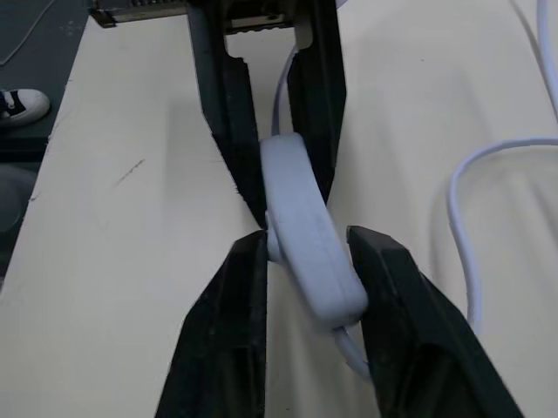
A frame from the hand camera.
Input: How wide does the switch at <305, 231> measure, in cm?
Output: 1.8
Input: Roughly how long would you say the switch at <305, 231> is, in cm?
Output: 5.5
